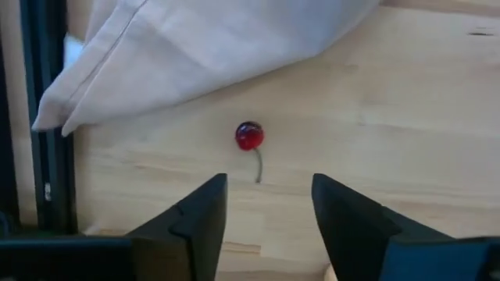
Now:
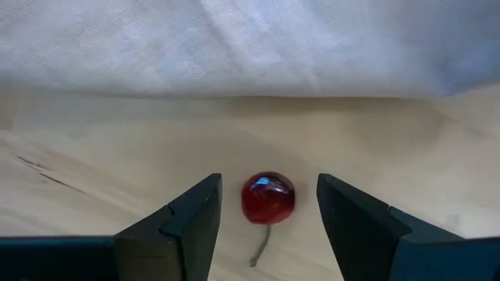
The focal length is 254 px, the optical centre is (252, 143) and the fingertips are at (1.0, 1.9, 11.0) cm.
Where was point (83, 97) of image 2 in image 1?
[144, 117]
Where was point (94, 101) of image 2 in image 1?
[150, 116]
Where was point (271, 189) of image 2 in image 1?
[249, 129]
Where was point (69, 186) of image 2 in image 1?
[154, 168]
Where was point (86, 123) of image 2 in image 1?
[149, 130]
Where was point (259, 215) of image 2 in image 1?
[247, 144]
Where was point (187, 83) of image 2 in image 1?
[188, 91]
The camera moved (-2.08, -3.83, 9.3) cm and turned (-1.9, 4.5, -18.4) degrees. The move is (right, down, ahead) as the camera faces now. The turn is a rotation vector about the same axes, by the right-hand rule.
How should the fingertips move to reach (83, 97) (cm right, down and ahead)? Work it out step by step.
In image 1: (144, 117)
Lens distortion: small
With the camera's turn undone = (144, 117) rotated by (1.9, -4.5, 18.4) degrees = (135, 70)
Parallax in x = 135 - 83 = 52 px
Pixels from centre = 135 - 252 = -117 px
Depth = (focal length × move right - pixels from centre × move ahead) / parallax = (254 × (-2.08) - (-117) × 9.3) / 52 = (-528.32 - (-1088.1)) / 52 = 559.78 / 52 = 10.8 cm
Right of the camera = (x - centre x) × depth / focal length = (83 - 252) × 10.8 / 254 = -7.2 cm
Down from the camera = (y - centre y) × depth / focal length = (97 - 143) × 10.8 / 254 = -2.0 cm
From the fingertips = (right, down, depth) - fingertips = (-7.2, -2.0, 10.8) - (1.0, 1.9, 11.0) = (-8.2, -3.9, -0.2) cm
Would the fingertips close on that exact spot? no
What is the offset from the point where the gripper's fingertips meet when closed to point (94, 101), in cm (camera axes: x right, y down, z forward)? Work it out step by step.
In image 1: (150, 116)
Lens distortion: small
With the camera's turn undone = (150, 116) rotated by (1.9, -4.5, 18.4) degrees = (142, 71)
Parallax in x = 142 - 94 = 48 px
Pixels from centre = 142 - 252 = -110 px
Depth = (focal length × move right - pixels from centre × move ahead) / parallax = (254 × (-2.08) - (-110) × 9.3) / 48 = (-528.32 - (-1023)) / 48 = 494.68 / 48 = 10.3 cm
Right of the camera = (x - centre x) × depth / focal length = (94 - 252) × 10.3 / 254 = -6.4 cm
Down from the camera = (y - centre y) × depth / focal length = (101 - 143) × 10.3 / 254 = -1.7 cm
From the fingertips = (right, down, depth) - fingertips = (-6.4, -1.7, 10.3) - (1.0, 1.9, 11.0) = (-7.4, -3.6, -0.7) cm
Would the fingertips close on that exact spot? no
